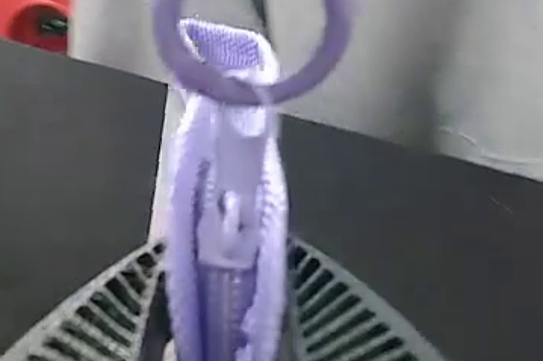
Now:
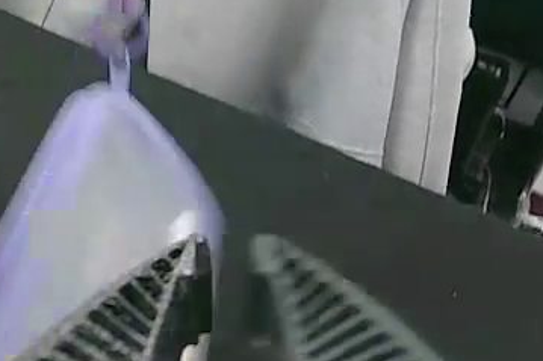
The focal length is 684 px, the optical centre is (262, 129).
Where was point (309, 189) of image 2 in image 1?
[484, 231]
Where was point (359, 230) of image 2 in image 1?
out of view
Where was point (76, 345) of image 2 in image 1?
on the gripper
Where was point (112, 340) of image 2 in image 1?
on the gripper
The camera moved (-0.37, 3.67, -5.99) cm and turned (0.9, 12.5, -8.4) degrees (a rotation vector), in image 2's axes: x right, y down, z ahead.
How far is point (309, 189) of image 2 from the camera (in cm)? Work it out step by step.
Match in image 1: (484, 231)
Lens distortion: small
With the camera's turn undone = (484, 231) rotated by (-0.9, -12.5, 8.4) degrees = (311, 257)
Parallax in y = 257 - 189 = 68 px
Pixels from centre = 257 - 129 = 128 px
Depth = (focal length × move down - pixels from centre × move ahead) / parallax = (684 × 3.67 - 128 × (-5.99)) / 68 = (2510.28 - (-766.72)) / 68 = 3277 / 68 = 48.2 cm
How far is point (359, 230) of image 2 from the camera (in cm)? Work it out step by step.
Match in image 1: out of view, so can't triangulate
Estimated depth ≈ 46.1 cm
